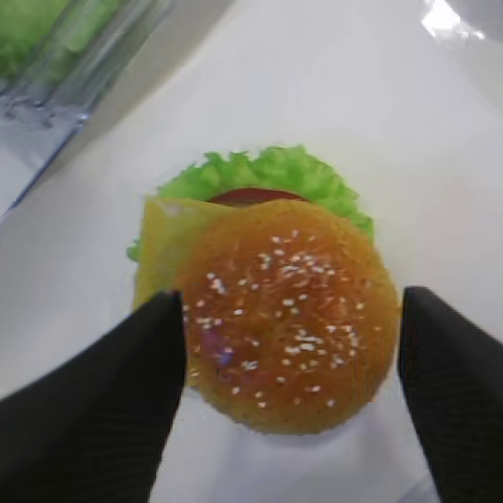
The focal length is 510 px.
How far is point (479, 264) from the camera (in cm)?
24.1
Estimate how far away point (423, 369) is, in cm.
10.3
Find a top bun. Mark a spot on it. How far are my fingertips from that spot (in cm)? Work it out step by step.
Where the fingertips would meet: at (289, 345), depth: about 12.1 cm
Top bun: at (291, 308), depth: about 17.8 cm
Ahead = object depth - fingertip depth = 17.8 - 12.1 = 5.7 cm
Right of the fingertips: about 0.1 cm
Down from the fingertips: about 0.0 cm
Distance = sqrt(ahead^2 + right^2 + down^2) = sqrt(5.7^2 + 0.1^2 + 0.0^2) = 5.7 cm
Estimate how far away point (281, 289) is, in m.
0.179
